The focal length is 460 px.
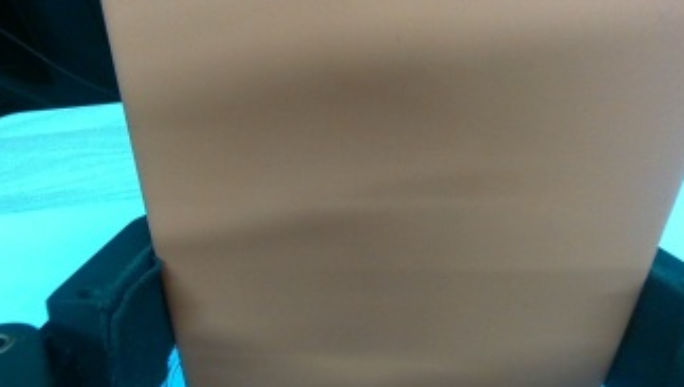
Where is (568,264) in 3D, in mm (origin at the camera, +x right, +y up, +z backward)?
(35, -11, -71)

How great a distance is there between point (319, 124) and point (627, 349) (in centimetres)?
6.4

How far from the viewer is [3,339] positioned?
0.201ft

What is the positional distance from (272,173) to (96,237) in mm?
175

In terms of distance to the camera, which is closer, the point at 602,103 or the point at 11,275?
the point at 602,103

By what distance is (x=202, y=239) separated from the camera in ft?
0.228

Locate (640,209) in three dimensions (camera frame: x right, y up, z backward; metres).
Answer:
(0.043, -0.002, -0.067)

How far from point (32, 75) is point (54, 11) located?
15.0 cm

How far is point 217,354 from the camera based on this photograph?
7.8 cm

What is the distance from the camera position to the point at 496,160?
0.208 feet

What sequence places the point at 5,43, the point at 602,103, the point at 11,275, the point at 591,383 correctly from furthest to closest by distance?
the point at 5,43 > the point at 11,275 > the point at 591,383 > the point at 602,103

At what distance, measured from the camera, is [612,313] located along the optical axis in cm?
7.5

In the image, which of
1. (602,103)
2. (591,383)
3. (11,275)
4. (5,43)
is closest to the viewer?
(602,103)

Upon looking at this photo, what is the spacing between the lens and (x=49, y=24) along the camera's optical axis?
101.0cm

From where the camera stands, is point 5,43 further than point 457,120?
Yes

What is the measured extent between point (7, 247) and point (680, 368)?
239 mm

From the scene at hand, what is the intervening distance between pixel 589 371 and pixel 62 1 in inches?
47.80

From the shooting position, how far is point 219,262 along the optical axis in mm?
71

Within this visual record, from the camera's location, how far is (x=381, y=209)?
0.067 m

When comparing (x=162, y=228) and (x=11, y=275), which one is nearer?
(x=162, y=228)

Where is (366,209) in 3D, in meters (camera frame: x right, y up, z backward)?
(0.003, -0.002, -0.067)

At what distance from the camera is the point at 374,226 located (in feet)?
0.224

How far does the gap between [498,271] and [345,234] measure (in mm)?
24
